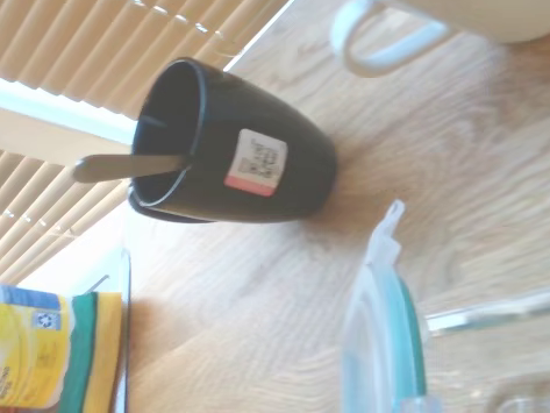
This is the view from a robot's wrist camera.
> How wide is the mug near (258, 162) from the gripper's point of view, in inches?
3.0 in
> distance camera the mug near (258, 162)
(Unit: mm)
363 mm
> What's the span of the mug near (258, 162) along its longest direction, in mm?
120 mm
